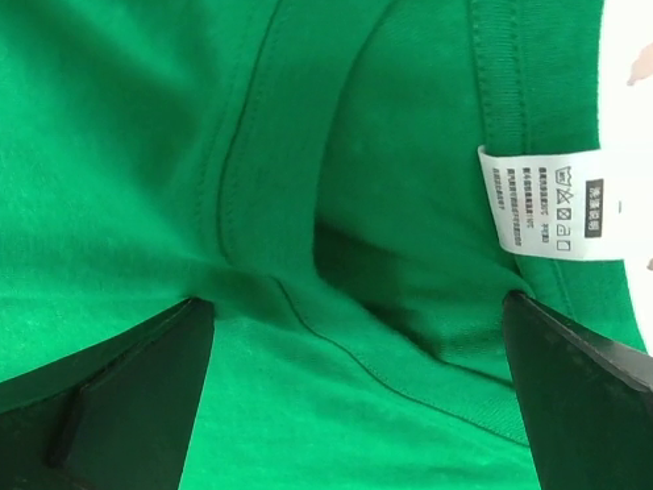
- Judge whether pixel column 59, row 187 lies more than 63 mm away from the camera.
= Yes.
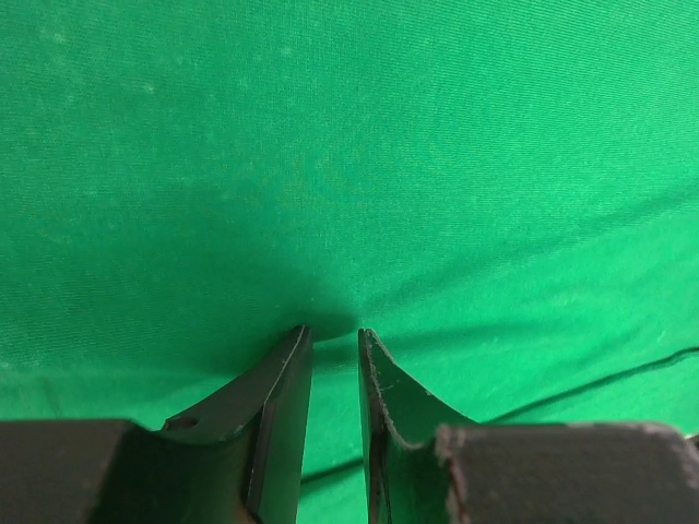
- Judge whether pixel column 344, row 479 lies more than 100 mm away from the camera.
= Yes.
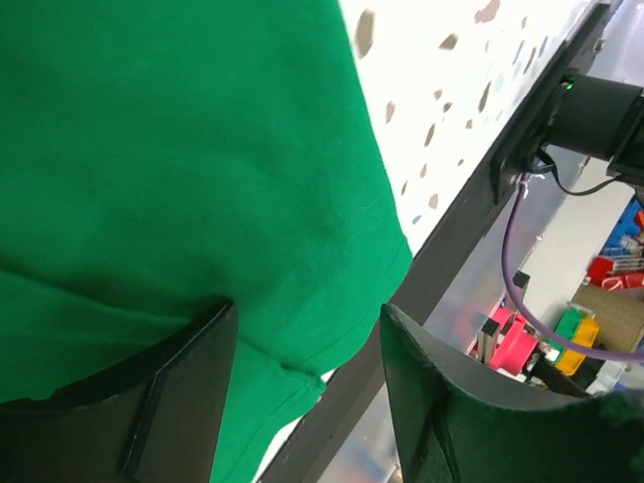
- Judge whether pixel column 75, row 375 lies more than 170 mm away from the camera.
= No.
